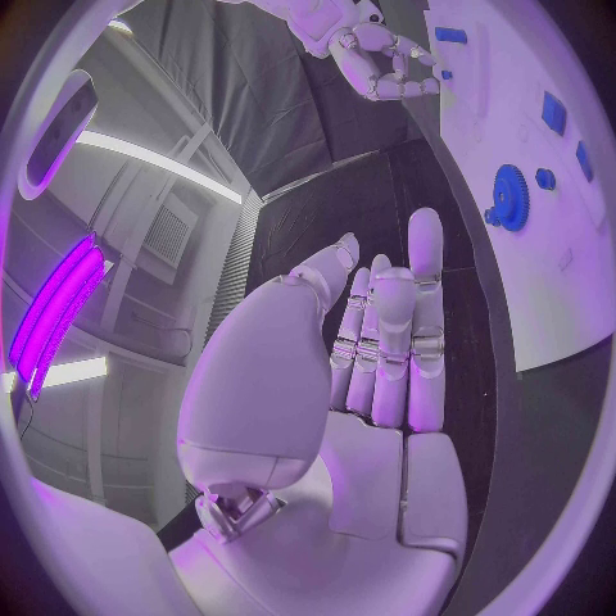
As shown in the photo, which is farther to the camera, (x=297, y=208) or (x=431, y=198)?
(x=297, y=208)

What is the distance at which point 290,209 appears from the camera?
4.077 feet

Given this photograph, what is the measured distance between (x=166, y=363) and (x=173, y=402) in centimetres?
29.8

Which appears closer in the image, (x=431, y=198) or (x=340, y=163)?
(x=431, y=198)

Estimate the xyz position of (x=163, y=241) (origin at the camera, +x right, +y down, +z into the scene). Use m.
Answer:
(-1.571, -0.568, 1.412)

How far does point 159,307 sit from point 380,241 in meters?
2.091

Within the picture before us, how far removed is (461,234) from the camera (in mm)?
631

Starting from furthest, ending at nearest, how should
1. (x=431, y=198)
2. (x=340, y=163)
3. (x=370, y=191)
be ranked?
(x=340, y=163) > (x=370, y=191) > (x=431, y=198)

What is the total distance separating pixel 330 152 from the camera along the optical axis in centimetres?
110.4

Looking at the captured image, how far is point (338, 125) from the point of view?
93.0 centimetres

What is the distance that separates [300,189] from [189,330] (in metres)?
1.458

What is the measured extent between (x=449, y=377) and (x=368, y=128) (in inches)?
49.74

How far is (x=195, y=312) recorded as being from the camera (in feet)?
4.890

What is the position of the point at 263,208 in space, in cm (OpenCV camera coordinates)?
(-43.4, -72.7, 145.0)

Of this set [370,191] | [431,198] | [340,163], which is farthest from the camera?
[340,163]

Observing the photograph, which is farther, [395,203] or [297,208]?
[297,208]

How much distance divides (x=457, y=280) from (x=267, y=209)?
1.433 m

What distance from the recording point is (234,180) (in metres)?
2.210

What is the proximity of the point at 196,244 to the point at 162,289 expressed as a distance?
60.2 cm

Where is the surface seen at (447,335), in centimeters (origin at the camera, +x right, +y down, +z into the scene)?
(55.3, 8.8, 58.3)

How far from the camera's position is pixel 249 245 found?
1372mm

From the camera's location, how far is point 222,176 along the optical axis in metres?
2.226

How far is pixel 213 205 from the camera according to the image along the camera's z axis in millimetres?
2067
